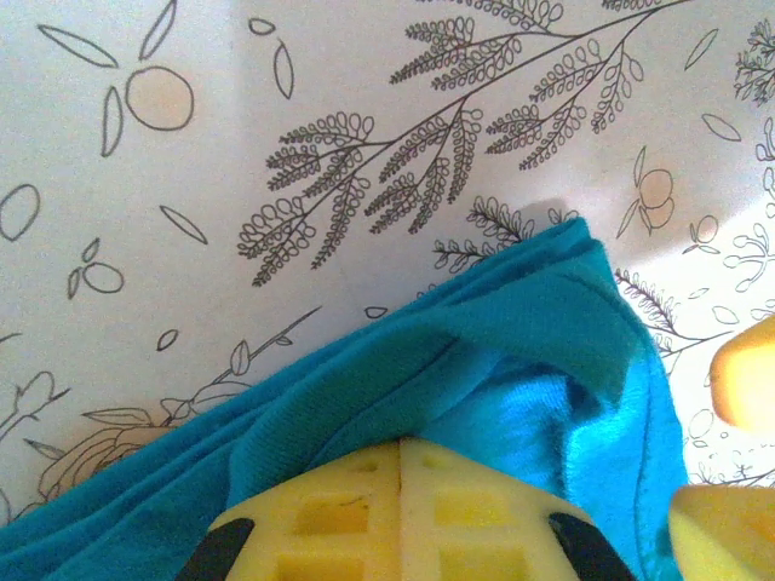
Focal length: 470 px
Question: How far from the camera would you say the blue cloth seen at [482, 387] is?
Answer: 8.6 centimeters

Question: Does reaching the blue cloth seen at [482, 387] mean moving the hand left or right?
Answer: right

